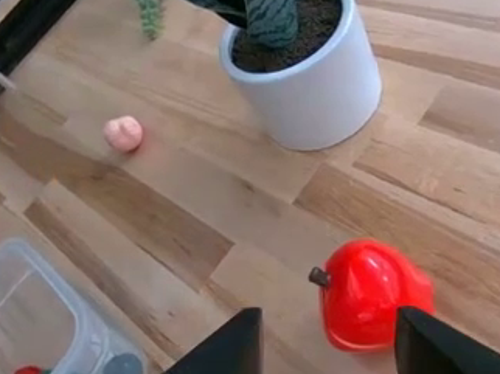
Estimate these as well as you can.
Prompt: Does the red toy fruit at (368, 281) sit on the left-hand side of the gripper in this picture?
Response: no

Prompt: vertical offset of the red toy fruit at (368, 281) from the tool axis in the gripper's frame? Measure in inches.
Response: Shift 1.9 inches down.

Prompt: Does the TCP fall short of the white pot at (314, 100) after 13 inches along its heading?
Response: no

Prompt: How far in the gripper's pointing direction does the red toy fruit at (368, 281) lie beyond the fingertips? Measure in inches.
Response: Estimated 5.1 inches.

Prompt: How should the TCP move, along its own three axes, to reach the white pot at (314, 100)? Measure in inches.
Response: Go 0.3 inches right, 1.1 inches up and 9.4 inches forward.

